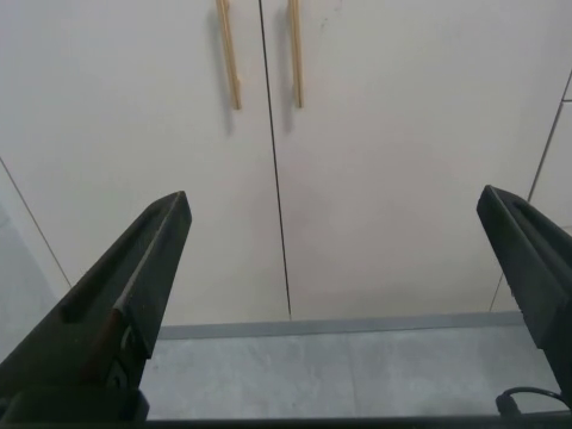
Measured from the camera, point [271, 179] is 0.529 m away.
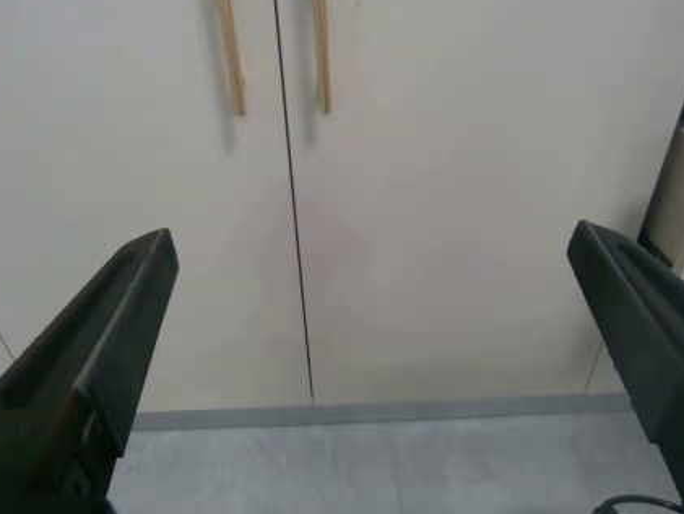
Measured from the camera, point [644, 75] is 0.465 m away.
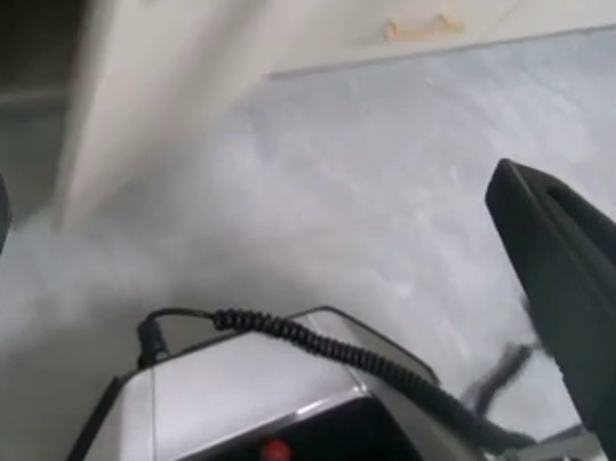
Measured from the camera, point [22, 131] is 0.749 m away.
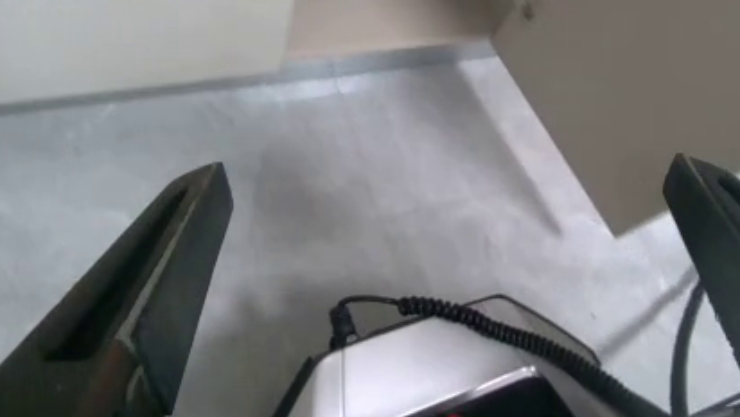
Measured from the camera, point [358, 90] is 0.920 m away.
